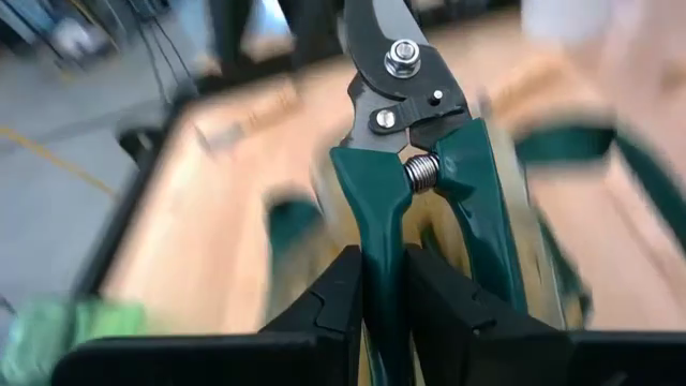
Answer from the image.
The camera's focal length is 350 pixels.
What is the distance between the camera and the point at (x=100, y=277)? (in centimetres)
about 36.9 cm
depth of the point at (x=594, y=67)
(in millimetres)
about 357 mm
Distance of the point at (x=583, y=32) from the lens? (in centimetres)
about 38.8 cm
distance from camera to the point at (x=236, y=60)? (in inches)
about 6.2 in
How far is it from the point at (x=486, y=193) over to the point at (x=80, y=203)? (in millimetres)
about 2603 mm
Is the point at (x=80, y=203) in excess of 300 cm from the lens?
no
